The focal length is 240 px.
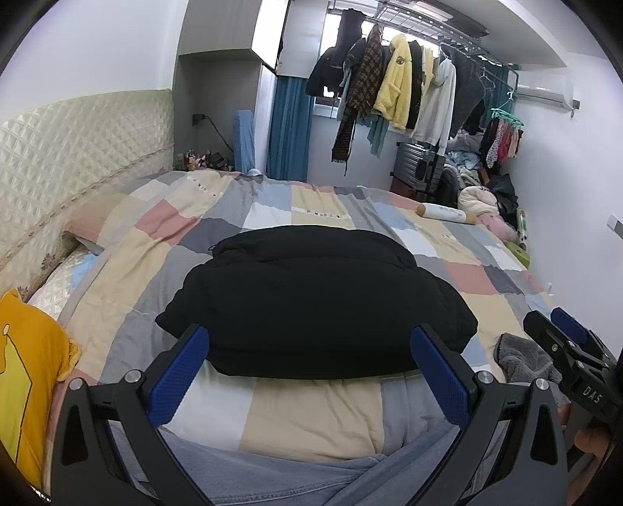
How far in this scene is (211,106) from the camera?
132.1 centimetres

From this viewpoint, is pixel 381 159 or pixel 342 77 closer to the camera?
pixel 342 77

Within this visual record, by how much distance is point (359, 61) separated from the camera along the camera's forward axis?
1110mm

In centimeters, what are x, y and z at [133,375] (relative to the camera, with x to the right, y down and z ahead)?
(-6.2, 4.2, 6.0)

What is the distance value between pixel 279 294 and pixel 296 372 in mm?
122

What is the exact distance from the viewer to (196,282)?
34.6 centimetres

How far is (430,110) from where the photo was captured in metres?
1.35

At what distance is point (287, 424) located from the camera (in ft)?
0.96

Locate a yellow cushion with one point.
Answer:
(23,377)

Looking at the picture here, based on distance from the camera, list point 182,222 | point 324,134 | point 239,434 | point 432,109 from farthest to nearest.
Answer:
1. point 324,134
2. point 432,109
3. point 182,222
4. point 239,434

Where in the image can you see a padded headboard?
[78, 143]

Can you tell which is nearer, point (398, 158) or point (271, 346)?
point (271, 346)

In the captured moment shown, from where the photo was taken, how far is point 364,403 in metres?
0.34

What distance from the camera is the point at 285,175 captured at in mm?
2332

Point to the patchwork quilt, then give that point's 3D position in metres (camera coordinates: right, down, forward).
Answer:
(312, 412), at (0.005, 0.241, 0.314)

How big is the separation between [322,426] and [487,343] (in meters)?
0.45

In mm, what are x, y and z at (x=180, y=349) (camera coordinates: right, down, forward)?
(-52, 38, 81)

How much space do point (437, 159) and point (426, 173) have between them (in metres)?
0.18

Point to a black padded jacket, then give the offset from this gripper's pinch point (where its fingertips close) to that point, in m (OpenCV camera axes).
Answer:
(315, 300), offset (0.010, 0.026, 0.198)

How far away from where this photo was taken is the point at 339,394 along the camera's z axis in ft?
1.13

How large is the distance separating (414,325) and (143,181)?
101.4cm
